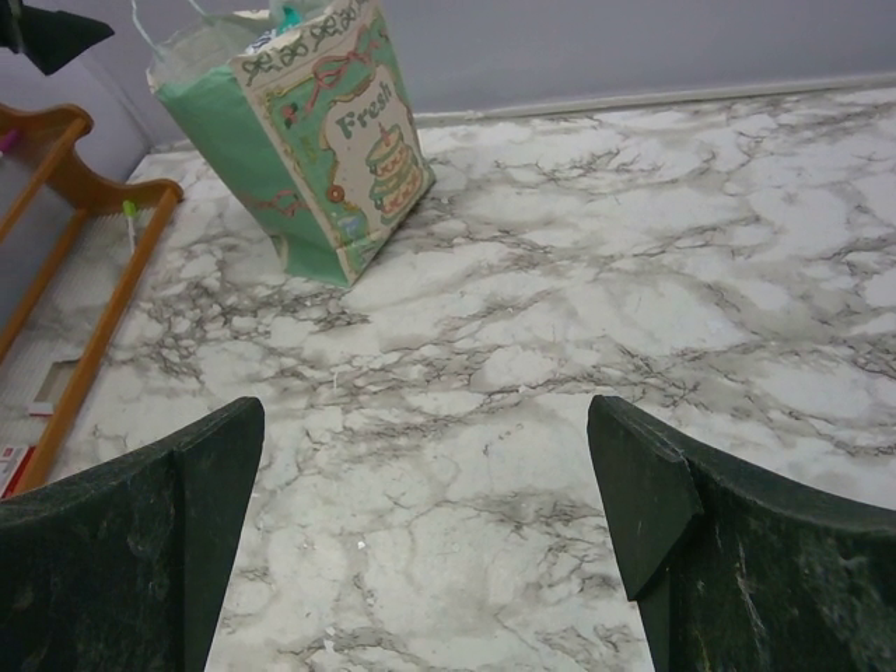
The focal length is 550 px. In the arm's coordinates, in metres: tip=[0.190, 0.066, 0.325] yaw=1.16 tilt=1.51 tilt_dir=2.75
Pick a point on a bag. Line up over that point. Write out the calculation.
Bag: pixel (325, 133)
Where the gripper would land: (558, 609)
Error right in the image ≈ -0.150 m
Error up in the image ≈ 0.391 m
Image right, in the arm's axes = (cos(yaw), sin(yaw)) = (cos(1.16), sin(1.16)) = (0.399, 0.917)
Image up, in the arm's axes = (-sin(yaw), cos(yaw)) = (-0.917, 0.399)
Move = error right · image right + error up · image up = -0.150 · (0.399, 0.917) + 0.391 · (-0.917, 0.399) = (-0.418, 0.018) m
New position = tip + move = (0.190, 0.066) + (-0.418, 0.018) = (-0.228, 0.084) m
Distance to move = √((-0.418)² + 0.018²) = 0.418 m
Already lined up (within 0.02 m)? 0.418 ≥ 0.02, so no
